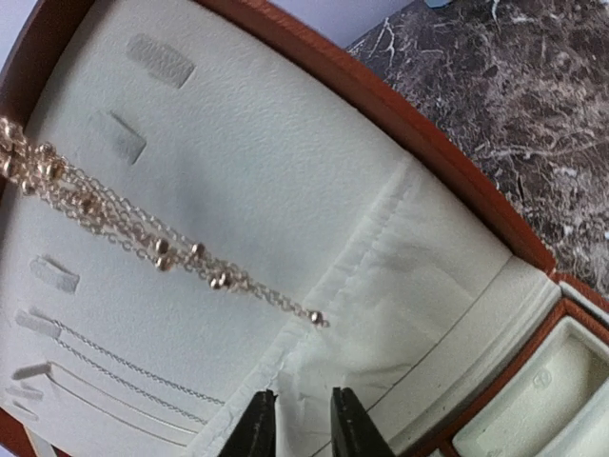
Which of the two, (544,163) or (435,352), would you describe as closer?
(435,352)

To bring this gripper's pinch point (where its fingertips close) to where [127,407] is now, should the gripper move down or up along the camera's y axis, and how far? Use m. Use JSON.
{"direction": "down", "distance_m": 0.020}

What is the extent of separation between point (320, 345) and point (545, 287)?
7.7cm

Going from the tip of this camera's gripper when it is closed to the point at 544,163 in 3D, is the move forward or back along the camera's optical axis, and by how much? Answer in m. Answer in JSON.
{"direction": "forward", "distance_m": 0.061}

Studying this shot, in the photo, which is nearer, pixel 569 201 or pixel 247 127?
pixel 247 127

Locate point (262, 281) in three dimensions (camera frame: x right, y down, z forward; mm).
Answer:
(-11, 16, 99)

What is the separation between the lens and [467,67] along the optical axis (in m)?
0.247

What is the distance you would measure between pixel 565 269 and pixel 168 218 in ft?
0.568

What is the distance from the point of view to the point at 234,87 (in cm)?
8.3

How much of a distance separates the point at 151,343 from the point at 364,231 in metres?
0.082

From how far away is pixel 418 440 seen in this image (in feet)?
0.288

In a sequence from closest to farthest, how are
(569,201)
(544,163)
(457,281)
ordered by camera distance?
(457,281), (569,201), (544,163)

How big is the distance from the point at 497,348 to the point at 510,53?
0.830 feet

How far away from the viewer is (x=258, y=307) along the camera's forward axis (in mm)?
102

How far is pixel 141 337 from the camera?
0.102 meters

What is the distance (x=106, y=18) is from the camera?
72 millimetres

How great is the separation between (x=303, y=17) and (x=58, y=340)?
0.706 meters

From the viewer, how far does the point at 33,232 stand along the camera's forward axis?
87 mm

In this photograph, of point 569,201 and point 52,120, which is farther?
point 569,201

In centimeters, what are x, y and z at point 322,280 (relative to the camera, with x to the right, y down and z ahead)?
(0.8, 1.6, 10.2)

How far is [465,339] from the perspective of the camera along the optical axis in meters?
0.095

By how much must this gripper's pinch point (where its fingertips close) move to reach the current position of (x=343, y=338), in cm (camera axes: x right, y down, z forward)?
(1.3, -1.8, 1.0)

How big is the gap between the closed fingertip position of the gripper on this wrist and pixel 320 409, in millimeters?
15

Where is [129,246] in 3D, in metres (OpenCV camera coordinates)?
(-0.050, 0.005, 0.090)

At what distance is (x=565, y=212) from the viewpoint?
13.2 cm

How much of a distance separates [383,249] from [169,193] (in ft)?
0.217

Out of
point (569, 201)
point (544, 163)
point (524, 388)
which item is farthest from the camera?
point (544, 163)
